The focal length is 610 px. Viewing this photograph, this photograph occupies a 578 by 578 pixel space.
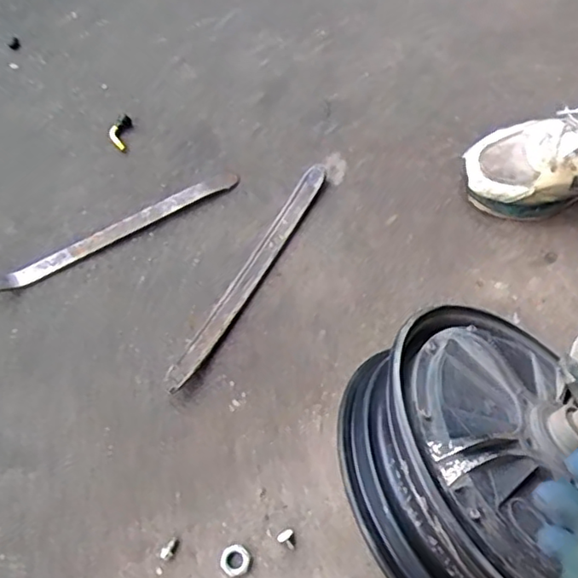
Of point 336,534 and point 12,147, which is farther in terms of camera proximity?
point 12,147

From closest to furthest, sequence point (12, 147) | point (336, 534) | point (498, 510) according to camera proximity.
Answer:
point (498, 510), point (336, 534), point (12, 147)

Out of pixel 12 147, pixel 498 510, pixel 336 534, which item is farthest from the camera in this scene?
pixel 12 147

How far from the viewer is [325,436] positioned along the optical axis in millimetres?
562

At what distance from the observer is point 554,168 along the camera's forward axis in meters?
0.600

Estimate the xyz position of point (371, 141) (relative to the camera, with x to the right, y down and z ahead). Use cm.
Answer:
(9.3, -16.5, 68.2)

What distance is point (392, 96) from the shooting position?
0.700 m

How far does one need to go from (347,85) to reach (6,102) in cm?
38.1

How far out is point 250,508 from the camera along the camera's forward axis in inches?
21.01

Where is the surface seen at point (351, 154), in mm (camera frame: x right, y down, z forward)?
(70, -149, 676)

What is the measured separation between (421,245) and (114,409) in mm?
348

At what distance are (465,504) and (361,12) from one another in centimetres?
60.5

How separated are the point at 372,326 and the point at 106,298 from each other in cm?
26.5

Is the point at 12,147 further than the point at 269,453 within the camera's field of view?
Yes

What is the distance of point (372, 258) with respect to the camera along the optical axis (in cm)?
63.3

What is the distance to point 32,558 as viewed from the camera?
0.510m

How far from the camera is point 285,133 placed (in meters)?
0.688

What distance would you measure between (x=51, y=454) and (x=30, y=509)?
47 mm

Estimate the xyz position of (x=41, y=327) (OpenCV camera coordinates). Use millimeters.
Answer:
(-238, 37, 591)

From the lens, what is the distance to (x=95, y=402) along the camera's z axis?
56.4cm

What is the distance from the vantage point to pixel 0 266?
1.985 ft

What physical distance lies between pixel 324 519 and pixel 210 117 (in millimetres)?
443
